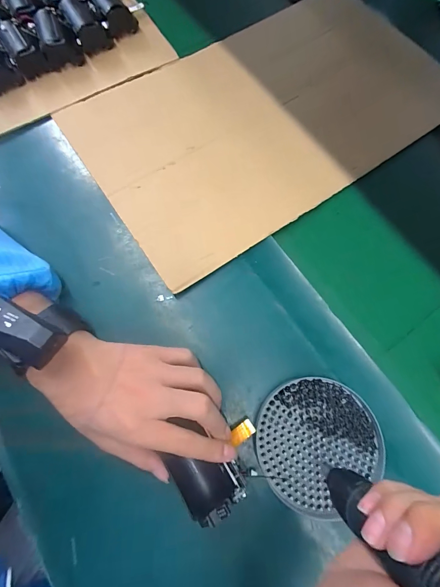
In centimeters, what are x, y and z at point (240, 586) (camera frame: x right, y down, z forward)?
(1.7, 25.3, 29.7)

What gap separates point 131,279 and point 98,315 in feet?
0.175

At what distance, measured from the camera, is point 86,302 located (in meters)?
0.350

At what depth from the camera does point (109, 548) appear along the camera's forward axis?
0.306 m

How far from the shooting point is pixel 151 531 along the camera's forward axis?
31.6 cm

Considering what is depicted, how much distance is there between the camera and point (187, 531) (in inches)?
12.55

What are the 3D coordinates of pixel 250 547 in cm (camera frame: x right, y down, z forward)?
(2.7, 23.3, 31.3)

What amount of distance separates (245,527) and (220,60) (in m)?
0.588

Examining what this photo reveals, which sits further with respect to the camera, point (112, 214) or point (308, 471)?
point (112, 214)

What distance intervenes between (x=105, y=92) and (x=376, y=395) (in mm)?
513

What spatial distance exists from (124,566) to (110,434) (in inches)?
5.32

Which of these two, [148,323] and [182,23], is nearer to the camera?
[148,323]

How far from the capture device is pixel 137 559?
1.001ft

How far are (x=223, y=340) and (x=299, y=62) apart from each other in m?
0.439

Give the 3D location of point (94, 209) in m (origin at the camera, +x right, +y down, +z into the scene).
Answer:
(-0.155, -0.105, 0.371)

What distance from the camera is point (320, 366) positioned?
1.089 ft

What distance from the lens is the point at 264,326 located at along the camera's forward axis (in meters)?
0.346

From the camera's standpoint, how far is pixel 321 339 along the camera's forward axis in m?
0.336

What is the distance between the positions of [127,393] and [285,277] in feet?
0.662

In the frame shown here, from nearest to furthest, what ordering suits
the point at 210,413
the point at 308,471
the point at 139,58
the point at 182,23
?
the point at 210,413, the point at 308,471, the point at 139,58, the point at 182,23

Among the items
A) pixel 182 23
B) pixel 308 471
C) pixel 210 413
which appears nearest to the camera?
pixel 210 413

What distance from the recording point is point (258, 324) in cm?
34.8
